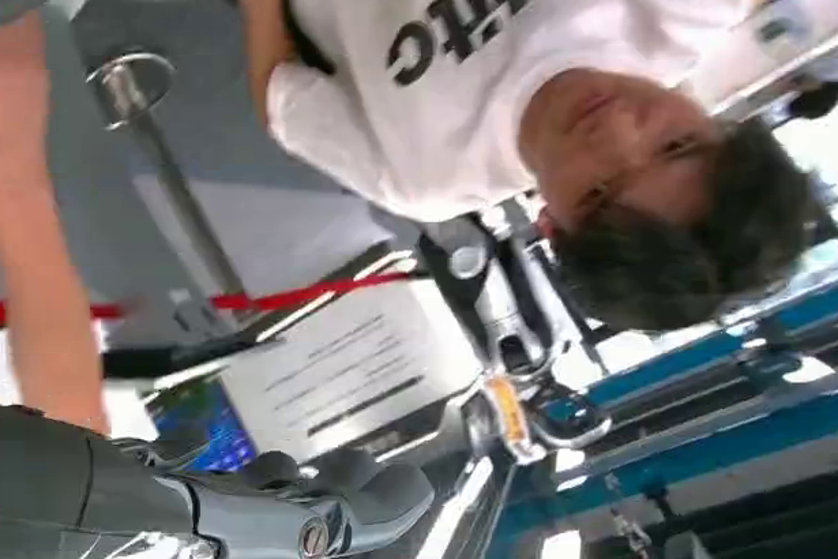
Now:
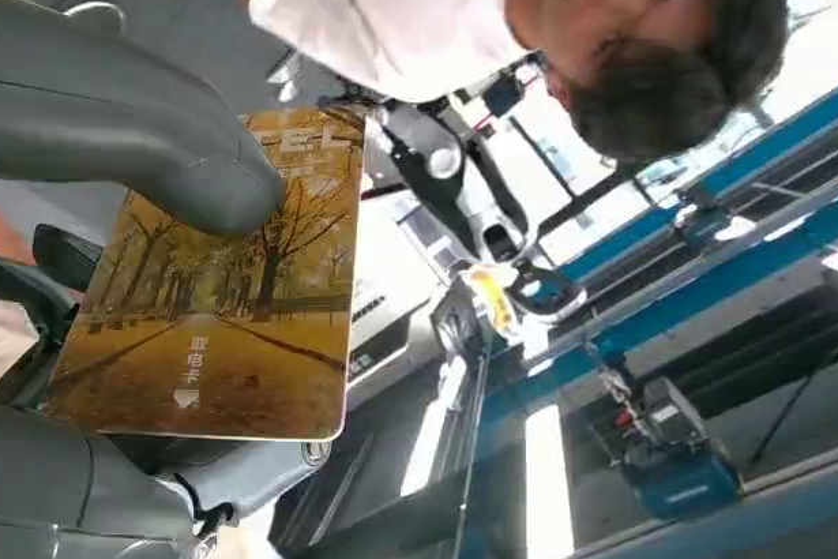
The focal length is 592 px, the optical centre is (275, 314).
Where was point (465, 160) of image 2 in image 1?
[490, 262]
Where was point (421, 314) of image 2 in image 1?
[457, 402]
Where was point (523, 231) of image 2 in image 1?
[546, 345]
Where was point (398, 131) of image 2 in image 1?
[425, 221]
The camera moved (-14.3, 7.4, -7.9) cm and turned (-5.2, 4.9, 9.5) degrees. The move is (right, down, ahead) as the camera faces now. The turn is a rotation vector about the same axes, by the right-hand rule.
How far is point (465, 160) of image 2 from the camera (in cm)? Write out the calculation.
Same point in image 1: (490, 262)
Lens distortion: small
With the camera's turn undone = (490, 262) rotated by (5.2, -4.9, -9.5) degrees = (421, 179)
Disparity in x = 421 - 465 = -44 px
Pixels from centre = 421 - 275 = 146 px
Depth = (focal length * move right - pixels from centre * move ahead) / disparity = (592 * (-14.3) - 146 * (-7.9)) / (-44) = (-8465.6 - (-1153.4)) / (-44) = -7312.2 / (-44) = 166.2 cm
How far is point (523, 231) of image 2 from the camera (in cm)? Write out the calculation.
Same point in image 1: (546, 345)
Lens distortion: small
With the camera's turn undone = (546, 345) rotated by (5.2, -4.9, -9.5) degrees = (485, 252)
Disparity in x = 485 - 523 = -38 px
Pixels from centre = 485 - 275 = 210 px
Depth = (focal length * move right - pixels from centre * move ahead) / disparity = (592 * (-14.3) - 210 * (-7.9)) / (-38) = (-8465.6 - (-1659)) / (-38) = -6806.6 / (-38) = 179.1 cm
